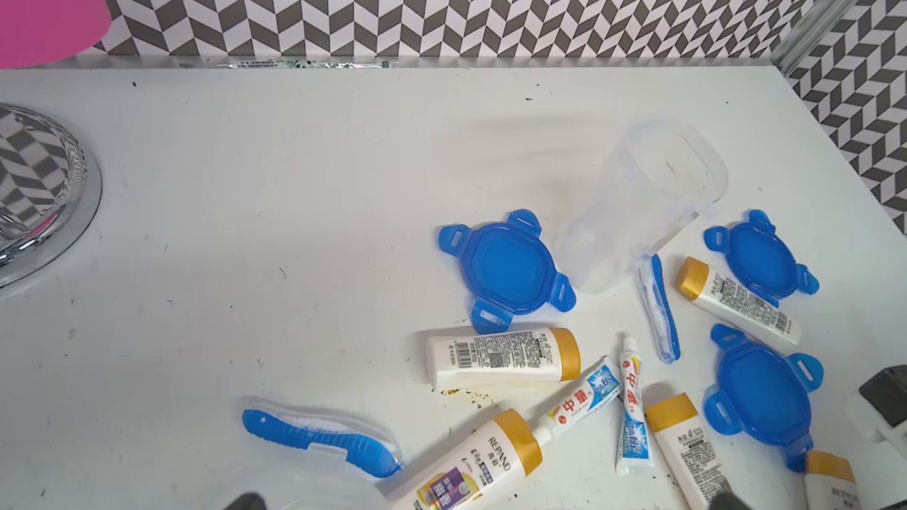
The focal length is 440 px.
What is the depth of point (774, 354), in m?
0.416
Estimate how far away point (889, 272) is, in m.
0.534
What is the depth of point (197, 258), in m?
0.341
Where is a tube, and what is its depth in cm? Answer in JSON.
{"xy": [526, 355], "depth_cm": 34.2}
